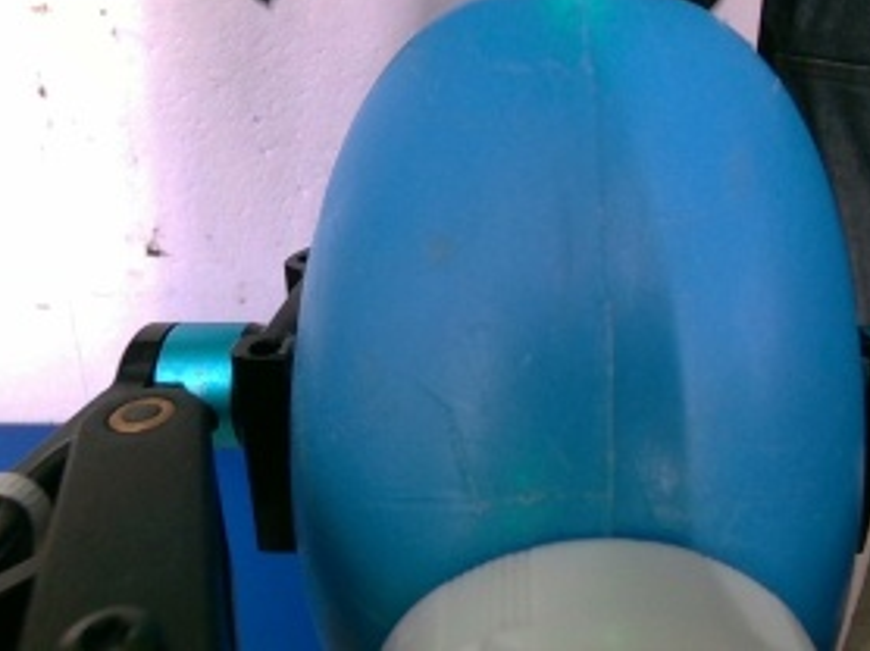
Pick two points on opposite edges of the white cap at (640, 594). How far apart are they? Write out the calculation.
Physical span ≈ 3.0 cm
Endpoints: (427, 594), (774, 594)
Apparent span = 774 - 427 = 347 px
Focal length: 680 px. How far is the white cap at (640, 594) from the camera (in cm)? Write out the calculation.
Distance = focal length * physical span / apparent span = 680 * 3.0 / 347 = 5.9 cm
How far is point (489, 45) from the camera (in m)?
0.076
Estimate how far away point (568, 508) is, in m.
0.062
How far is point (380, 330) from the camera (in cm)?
6.8
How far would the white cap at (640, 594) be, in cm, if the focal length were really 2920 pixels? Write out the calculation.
Distance = focal length * physical span / apparent span = 2920 * 3.0 / 347 = 25.2 cm
